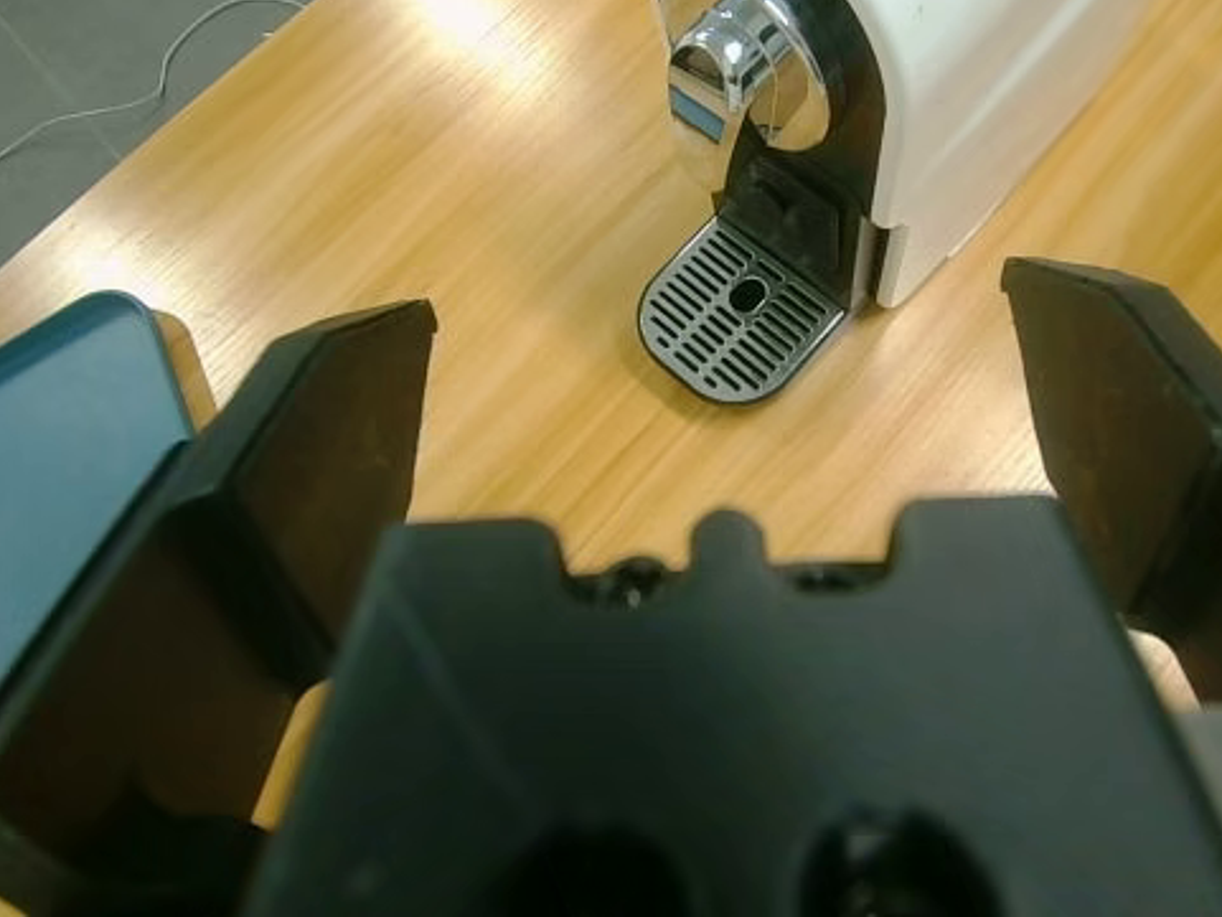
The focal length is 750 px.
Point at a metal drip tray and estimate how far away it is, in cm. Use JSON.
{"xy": [732, 318], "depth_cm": 35.6}
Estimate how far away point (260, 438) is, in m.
0.08
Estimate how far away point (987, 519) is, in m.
0.06
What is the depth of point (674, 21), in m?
0.23
